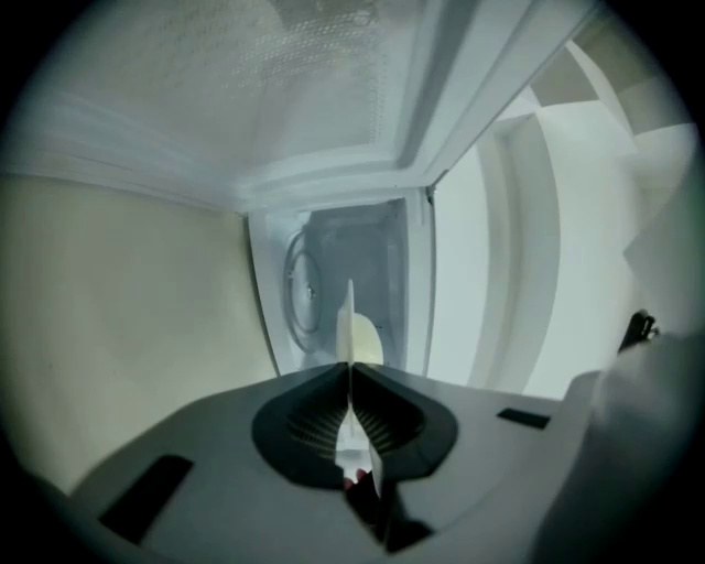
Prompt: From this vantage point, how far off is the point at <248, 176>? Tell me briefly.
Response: The estimated depth of the point at <248, 176> from the camera is 0.12 meters.

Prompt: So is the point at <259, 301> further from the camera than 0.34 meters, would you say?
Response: No.

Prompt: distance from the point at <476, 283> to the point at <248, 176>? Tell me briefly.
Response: Going straight from the point at <476, 283> to the point at <248, 176> covers 0.61 meters.

